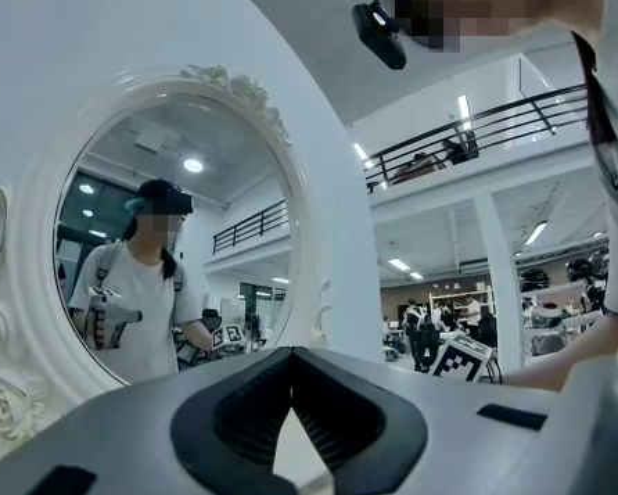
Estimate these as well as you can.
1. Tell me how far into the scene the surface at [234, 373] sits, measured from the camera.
0.08 m.
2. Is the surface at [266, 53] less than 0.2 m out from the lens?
No.
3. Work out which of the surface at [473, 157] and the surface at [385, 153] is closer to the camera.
The surface at [473, 157].
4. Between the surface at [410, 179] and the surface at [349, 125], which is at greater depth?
The surface at [349, 125].
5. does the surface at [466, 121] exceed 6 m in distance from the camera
No.
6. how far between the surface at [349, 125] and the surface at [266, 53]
4.36 m.
